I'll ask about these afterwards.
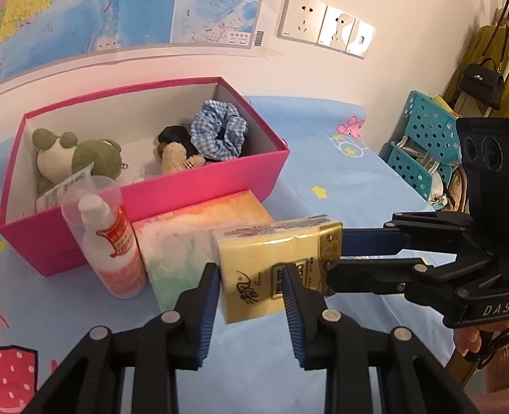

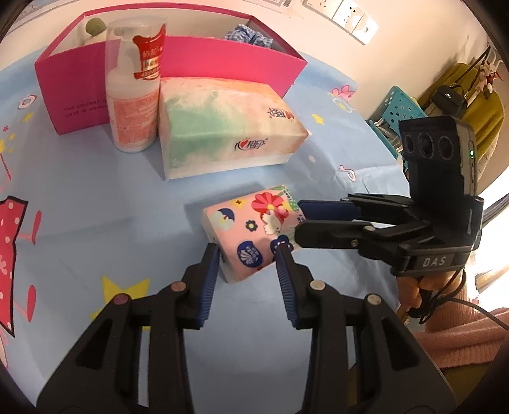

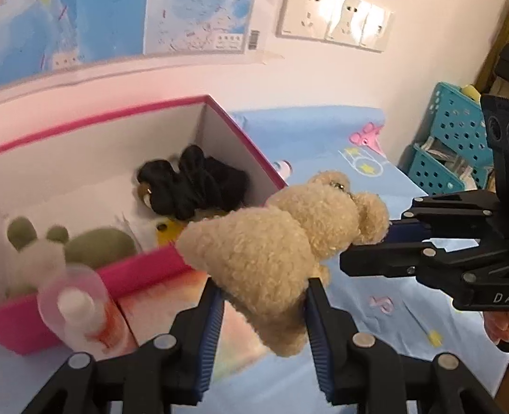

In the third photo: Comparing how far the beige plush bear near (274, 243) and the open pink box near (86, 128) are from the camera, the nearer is the beige plush bear.
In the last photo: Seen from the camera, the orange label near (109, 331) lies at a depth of 13.6 cm.
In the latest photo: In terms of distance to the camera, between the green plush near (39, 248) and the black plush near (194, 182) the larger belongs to the black plush.
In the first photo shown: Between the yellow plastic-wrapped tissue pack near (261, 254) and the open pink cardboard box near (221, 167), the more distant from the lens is the open pink cardboard box.
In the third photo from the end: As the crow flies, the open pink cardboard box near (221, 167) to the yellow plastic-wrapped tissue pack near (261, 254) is 10.8 cm.
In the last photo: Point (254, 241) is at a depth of 11.0 cm.
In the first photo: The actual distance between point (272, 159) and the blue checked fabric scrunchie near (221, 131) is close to 8.4 cm.
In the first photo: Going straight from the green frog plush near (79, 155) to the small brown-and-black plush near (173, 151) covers 11.8 cm.
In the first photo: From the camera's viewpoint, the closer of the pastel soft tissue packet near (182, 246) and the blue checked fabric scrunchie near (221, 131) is the pastel soft tissue packet.
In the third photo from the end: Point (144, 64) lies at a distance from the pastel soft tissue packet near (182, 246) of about 26.7 cm.
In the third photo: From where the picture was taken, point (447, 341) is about 25.9 cm away.
